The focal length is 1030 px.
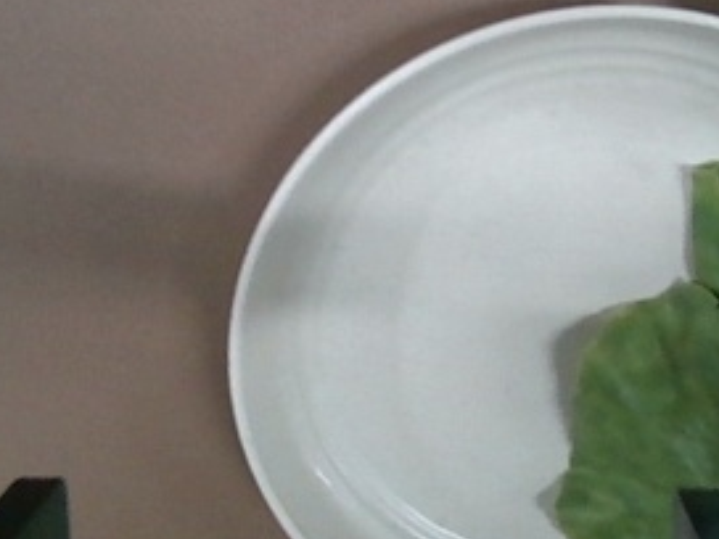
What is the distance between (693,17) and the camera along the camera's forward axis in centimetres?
23.1

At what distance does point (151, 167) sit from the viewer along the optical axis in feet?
0.937

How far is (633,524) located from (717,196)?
3.93 inches

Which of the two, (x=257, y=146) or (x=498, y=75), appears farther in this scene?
(x=257, y=146)

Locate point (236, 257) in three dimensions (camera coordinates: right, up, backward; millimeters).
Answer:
(-34, 4, -295)

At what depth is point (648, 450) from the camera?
11.14 inches

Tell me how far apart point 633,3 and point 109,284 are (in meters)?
0.165

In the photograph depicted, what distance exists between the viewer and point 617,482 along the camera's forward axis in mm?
299

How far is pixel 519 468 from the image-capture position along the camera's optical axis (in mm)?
313

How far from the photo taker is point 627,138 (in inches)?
10.62

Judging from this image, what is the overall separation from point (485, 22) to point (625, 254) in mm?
76

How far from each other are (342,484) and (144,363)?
0.223 feet

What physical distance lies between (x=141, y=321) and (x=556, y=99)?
13.5 centimetres

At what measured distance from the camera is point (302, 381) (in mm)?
296

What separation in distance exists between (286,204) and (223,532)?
0.122 m

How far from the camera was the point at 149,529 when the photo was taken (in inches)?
13.12

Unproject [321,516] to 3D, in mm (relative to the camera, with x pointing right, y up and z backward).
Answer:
(-10, -70, -305)

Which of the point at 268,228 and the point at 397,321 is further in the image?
the point at 397,321

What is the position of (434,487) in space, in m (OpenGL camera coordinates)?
(0.023, -0.064, -0.315)

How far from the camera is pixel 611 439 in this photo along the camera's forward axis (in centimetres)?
28.6
